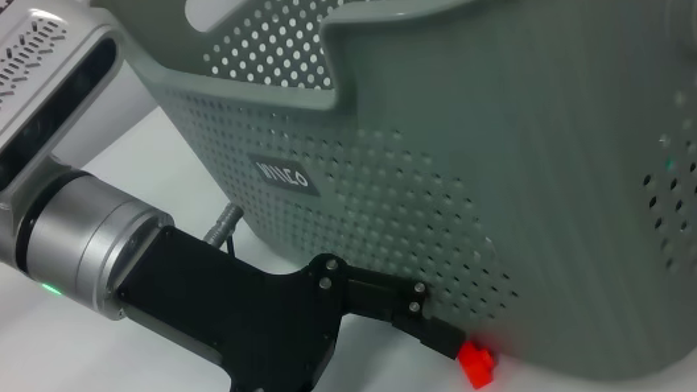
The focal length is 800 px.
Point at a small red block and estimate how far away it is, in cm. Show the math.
Position in the image: (478, 363)
Edges: (466, 341), (488, 384)
Size in pixels = √((488 − 466)² + (384 − 341)²) = 48 px
True size ≈ 2.2 cm
Depth = focal length × true size / size in pixels = 800 × 2.2 / 48 = 36.7 cm
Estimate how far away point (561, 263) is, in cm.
29.0
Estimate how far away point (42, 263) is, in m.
0.35
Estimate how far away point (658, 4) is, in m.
0.24
